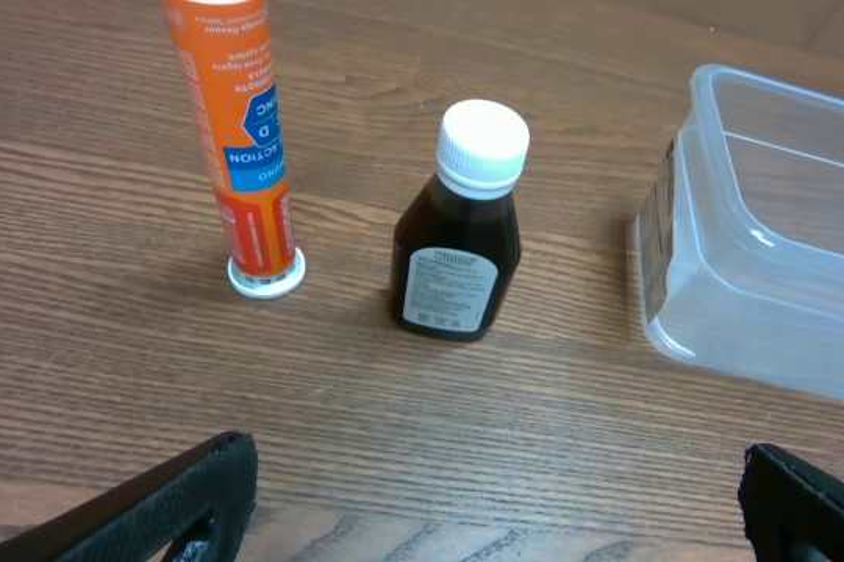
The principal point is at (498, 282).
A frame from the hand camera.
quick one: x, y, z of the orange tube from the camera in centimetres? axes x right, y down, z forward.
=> -7.7, -7.1, 13.9
